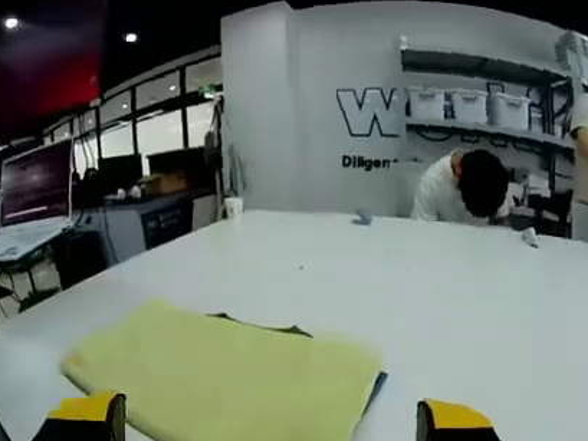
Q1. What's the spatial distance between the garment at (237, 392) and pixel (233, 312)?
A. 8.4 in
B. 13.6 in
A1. A. 8.4 in

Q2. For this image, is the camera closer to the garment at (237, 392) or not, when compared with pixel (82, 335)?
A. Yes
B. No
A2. A. Yes

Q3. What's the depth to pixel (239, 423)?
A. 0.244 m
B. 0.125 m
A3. A. 0.244 m

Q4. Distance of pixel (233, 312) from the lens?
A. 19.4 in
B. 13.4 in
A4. A. 19.4 in

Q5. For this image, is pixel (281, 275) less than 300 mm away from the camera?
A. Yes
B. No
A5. B. No

